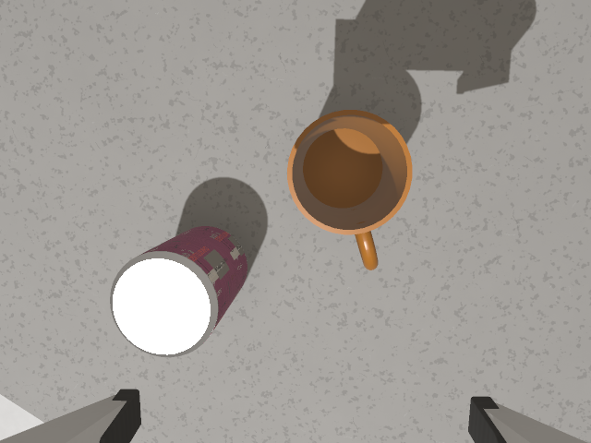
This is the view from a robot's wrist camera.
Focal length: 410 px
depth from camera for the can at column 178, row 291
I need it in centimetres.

26.9 centimetres

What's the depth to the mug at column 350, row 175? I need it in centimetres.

35.4 centimetres

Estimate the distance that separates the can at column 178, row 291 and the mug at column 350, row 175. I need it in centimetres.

17.2 centimetres

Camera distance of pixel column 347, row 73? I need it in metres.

0.345 metres

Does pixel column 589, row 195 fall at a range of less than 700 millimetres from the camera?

Yes

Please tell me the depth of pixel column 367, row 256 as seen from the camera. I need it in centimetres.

26.8 centimetres

